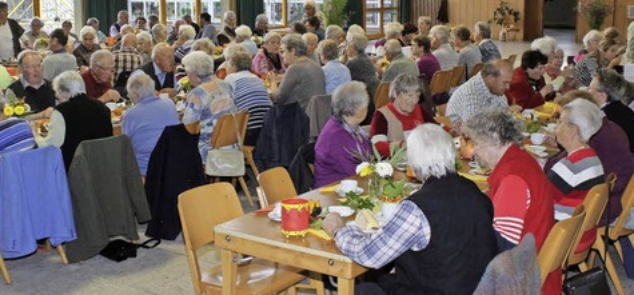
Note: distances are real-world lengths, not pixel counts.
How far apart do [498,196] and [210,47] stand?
582cm

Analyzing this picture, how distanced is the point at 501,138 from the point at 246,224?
1.18m

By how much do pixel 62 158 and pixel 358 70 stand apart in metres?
4.22

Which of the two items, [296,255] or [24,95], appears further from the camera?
[24,95]

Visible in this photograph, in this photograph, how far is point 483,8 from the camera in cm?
2325

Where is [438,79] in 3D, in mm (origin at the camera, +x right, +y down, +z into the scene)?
(1272, -713, 9361)

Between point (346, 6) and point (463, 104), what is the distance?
15.4m

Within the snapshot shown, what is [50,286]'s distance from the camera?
526 centimetres

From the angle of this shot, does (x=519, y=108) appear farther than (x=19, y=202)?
Yes

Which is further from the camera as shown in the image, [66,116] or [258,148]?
[258,148]

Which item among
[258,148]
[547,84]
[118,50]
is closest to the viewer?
[258,148]

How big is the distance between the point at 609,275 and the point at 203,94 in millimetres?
3029

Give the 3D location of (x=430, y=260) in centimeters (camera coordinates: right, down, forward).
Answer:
(42, 42, 328)

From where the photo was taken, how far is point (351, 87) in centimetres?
493

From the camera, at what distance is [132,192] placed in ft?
19.0

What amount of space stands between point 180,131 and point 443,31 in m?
5.37

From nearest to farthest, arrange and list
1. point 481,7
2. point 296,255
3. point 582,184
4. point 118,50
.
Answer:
point 296,255
point 582,184
point 118,50
point 481,7

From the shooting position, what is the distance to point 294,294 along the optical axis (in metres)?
4.38

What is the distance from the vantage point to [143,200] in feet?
19.1

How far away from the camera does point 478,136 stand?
393 cm

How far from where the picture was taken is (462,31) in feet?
34.0

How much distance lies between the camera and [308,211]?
3863mm

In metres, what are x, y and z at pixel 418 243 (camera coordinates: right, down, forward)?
(0.37, 0.35, 3.25)
